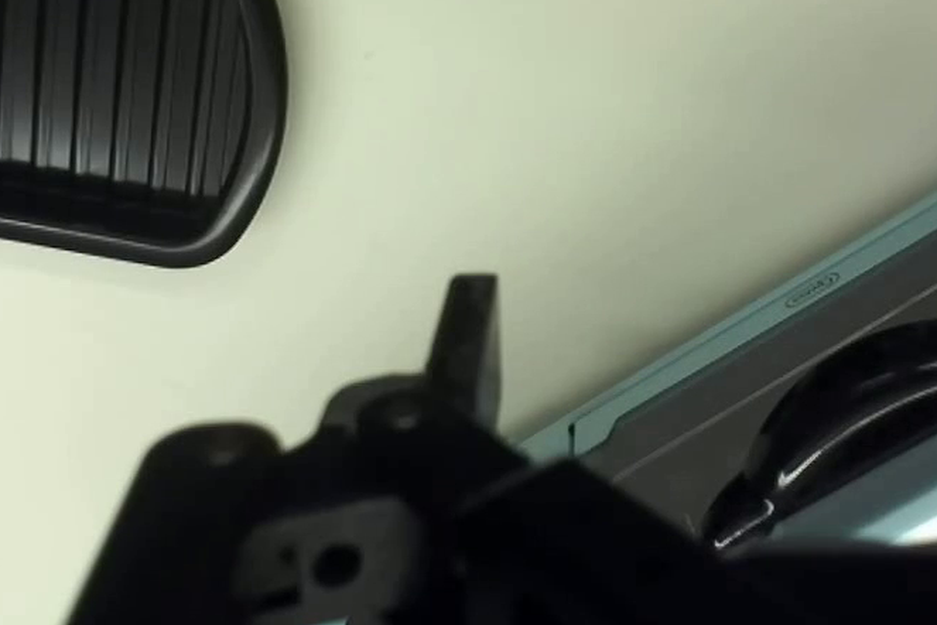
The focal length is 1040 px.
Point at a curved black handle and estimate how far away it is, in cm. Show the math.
Pixel: (865, 372)
Edges: (837, 352), (894, 455)
Apparent span = sqrt((894 - 837)**2 + (455 - 352)**2) = 118 px
Real span ~ 3.7 cm
Depth = focal length * real span / apparent span = 1040 * 3.7 / 118 = 32.6 cm
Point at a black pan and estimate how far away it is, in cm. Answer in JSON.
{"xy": [4, 47], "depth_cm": 45.5}
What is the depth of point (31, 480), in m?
0.523
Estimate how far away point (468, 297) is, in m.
0.147
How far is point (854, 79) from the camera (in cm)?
46.8
